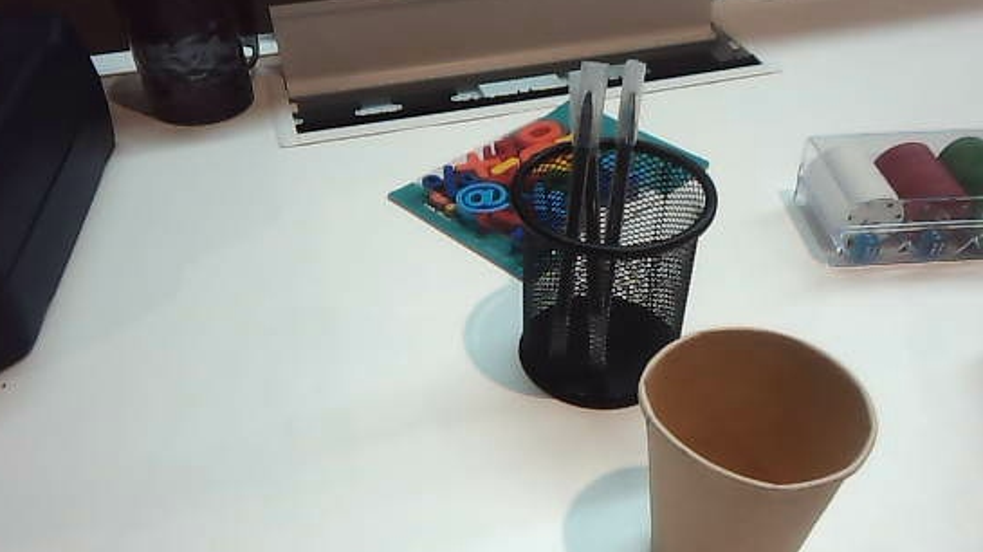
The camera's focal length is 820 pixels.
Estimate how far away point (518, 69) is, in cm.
66.5
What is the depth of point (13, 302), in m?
0.404
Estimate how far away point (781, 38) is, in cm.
70.5
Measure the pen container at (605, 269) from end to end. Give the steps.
Actual span ~ 12.6 cm
Opposite edges: (614, 143), (614, 406)
Span in pixels = 406 - 143 = 263 px
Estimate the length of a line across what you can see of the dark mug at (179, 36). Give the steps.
Actual span ~ 9.4 cm
Opposite edges: (133, 52), (252, 13)
Span in pixels = sqrt((252 - 133)**2 + (52 - 13)**2) = 125 px
